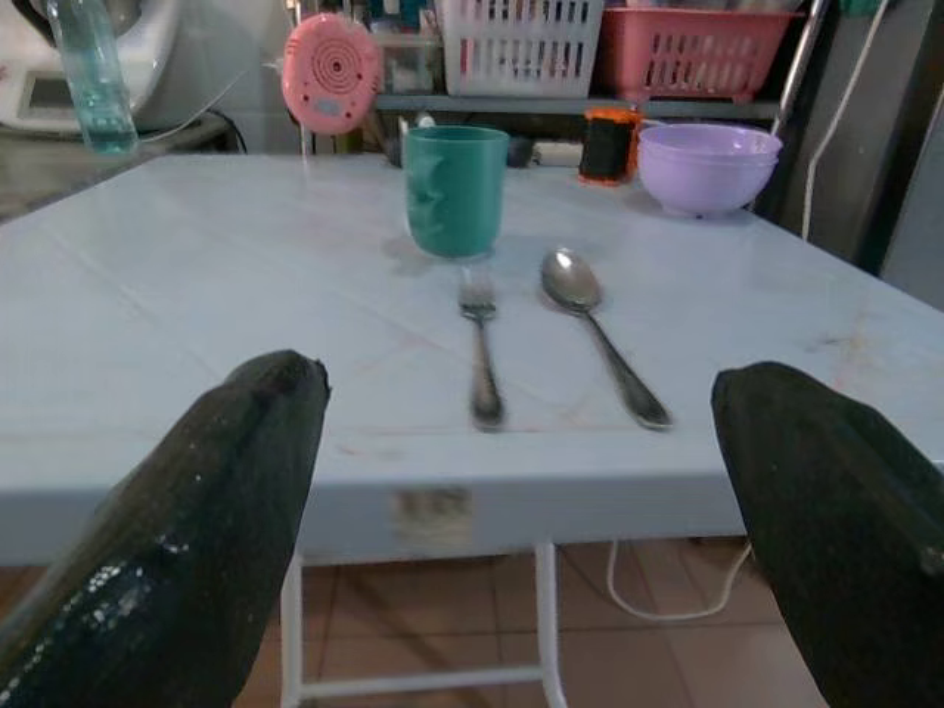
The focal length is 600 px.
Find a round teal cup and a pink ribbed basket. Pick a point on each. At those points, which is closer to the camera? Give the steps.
Round teal cup: at (453, 188), depth ≈ 41.0 cm
Pink ribbed basket: at (692, 52), depth ≈ 80.7 cm
Depths: 41.0 < 80.7
Answer: round teal cup
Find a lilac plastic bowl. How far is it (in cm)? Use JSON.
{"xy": [707, 167], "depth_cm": 55.1}
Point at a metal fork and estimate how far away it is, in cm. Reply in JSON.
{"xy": [483, 359], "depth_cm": 31.8}
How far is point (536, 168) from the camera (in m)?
0.771
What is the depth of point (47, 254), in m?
0.447
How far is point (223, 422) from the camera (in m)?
0.072
